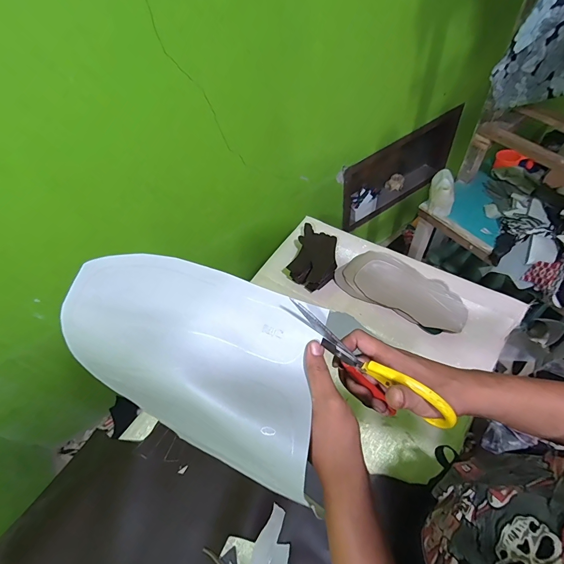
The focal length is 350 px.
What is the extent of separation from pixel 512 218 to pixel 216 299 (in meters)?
1.014

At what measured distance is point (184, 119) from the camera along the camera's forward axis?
88.0 centimetres

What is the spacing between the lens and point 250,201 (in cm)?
113.8

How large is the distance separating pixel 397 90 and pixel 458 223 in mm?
516

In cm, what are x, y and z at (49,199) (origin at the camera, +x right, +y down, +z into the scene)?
(-57.4, -20.3, 85.2)

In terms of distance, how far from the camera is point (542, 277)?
92.0 centimetres

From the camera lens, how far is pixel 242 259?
1.242 meters

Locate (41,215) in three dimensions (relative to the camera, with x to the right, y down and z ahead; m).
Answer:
(-0.593, -0.164, 0.854)

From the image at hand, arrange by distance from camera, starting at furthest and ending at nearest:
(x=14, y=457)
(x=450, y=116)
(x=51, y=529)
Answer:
(x=450, y=116), (x=14, y=457), (x=51, y=529)

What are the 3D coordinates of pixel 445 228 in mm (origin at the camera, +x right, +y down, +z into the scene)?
(530, -173, 1118)

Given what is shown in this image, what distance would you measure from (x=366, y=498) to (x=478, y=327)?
604 mm

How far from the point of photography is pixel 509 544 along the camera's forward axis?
0.924ft

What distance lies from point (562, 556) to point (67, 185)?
3.460 ft

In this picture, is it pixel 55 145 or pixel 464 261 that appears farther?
pixel 464 261

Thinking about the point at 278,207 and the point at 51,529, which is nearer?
the point at 51,529

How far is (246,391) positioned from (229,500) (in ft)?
1.510

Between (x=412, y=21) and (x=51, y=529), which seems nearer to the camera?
(x=51, y=529)

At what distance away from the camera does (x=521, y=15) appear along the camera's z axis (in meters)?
0.836

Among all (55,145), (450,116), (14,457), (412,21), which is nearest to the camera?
(55,145)

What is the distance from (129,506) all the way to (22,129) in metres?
0.814

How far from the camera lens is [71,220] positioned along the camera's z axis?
904mm

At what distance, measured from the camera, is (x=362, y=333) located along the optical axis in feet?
1.325

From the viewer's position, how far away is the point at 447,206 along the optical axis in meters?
1.083
